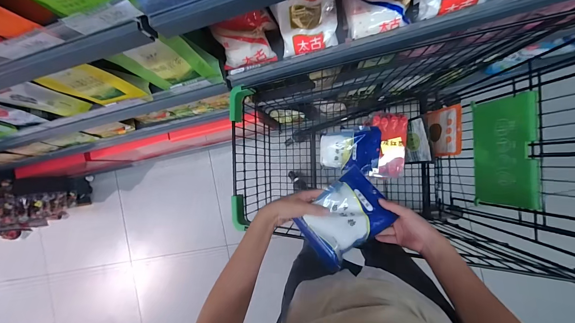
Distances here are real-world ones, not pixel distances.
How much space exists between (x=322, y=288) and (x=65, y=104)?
742 mm

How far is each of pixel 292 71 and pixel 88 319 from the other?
1844 mm

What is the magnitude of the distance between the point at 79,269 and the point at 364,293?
1.750 meters

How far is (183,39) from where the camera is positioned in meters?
0.494

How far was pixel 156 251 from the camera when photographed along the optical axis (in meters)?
1.489

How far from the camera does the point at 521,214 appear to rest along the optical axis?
1.940ft

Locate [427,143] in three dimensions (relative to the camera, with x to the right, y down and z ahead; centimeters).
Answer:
(38.2, -5.0, 72.0)

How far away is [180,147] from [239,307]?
1.084 meters

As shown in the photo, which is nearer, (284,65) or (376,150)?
(284,65)

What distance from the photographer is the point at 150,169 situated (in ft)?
4.587

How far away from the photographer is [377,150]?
750 mm

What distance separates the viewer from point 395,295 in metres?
0.381

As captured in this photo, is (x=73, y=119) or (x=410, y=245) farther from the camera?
(x=73, y=119)

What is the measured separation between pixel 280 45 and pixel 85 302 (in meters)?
1.808

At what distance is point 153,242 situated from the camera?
150.0 cm

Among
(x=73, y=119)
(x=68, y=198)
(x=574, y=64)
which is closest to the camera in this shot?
(x=574, y=64)

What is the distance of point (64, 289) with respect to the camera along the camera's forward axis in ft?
4.896

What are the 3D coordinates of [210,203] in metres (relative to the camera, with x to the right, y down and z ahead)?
(-0.430, 0.235, 1.469)

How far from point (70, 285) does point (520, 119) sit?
6.986 ft

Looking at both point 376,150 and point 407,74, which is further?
point 407,74

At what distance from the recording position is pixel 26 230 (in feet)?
3.856

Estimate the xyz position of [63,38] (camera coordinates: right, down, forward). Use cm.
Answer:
(-32.0, -17.7, 37.7)

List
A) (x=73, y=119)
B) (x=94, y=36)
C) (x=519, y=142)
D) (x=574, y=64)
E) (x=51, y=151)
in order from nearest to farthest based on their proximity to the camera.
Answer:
(x=94, y=36), (x=574, y=64), (x=519, y=142), (x=73, y=119), (x=51, y=151)
